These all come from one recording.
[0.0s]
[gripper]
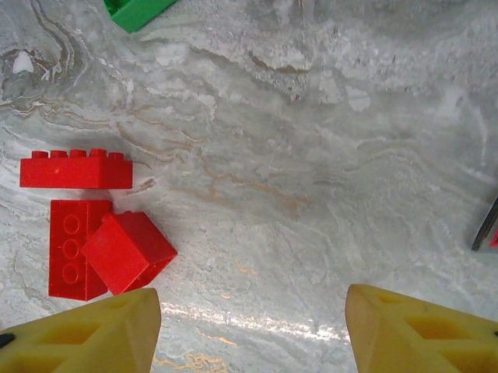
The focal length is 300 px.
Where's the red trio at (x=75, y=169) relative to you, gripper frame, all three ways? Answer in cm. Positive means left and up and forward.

[10.7, 0.3, 10.2]

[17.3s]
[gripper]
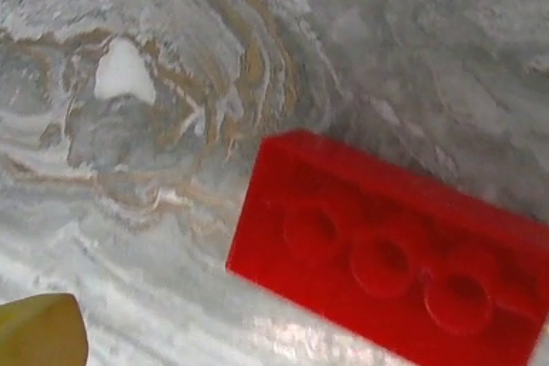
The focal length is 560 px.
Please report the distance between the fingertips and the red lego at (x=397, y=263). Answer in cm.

2.1

